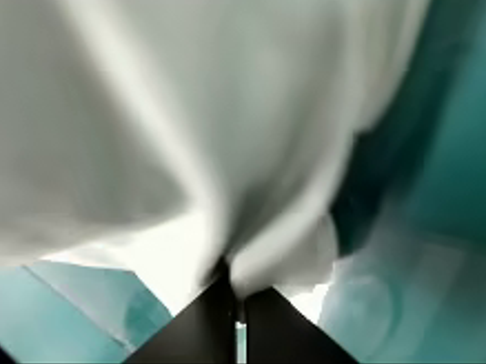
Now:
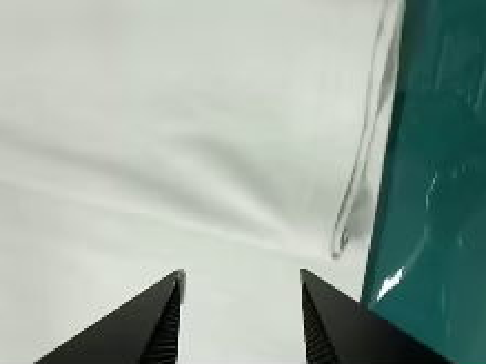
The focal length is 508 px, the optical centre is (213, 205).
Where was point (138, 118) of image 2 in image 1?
out of view
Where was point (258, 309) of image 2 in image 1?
out of view
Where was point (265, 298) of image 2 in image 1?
out of view
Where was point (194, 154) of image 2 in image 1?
out of view
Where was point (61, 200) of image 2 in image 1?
out of view
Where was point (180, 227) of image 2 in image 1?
out of view
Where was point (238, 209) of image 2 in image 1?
out of view
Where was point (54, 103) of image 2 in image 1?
out of view
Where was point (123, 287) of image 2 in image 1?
out of view
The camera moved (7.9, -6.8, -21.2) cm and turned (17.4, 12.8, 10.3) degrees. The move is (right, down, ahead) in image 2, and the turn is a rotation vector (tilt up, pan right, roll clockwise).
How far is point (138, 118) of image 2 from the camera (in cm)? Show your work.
Match in image 1: out of view, so can't triangulate
Estimated depth ≈ 27.3 cm
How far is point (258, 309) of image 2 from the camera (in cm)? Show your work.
Match in image 1: out of view, so can't triangulate
Estimated depth ≈ 29.0 cm
